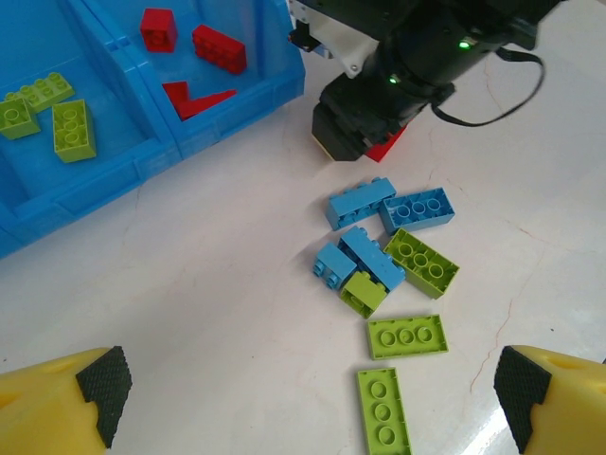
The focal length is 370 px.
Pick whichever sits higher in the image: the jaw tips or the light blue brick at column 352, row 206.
The light blue brick at column 352, row 206

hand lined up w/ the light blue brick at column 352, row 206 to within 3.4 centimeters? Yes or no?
No

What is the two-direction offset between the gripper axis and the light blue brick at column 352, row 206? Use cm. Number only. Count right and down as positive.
(4.2, 5.9)

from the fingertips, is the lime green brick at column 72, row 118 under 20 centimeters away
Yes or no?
No

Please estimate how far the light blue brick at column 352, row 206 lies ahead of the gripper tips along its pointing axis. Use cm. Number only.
24.7

